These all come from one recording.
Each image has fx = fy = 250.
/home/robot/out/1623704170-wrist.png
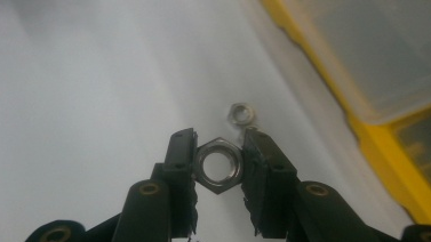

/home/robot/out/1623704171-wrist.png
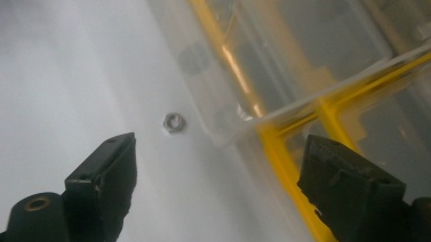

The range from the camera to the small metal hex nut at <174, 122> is 11 inches.
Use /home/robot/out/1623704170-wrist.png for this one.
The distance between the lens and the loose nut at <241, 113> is 9 inches.
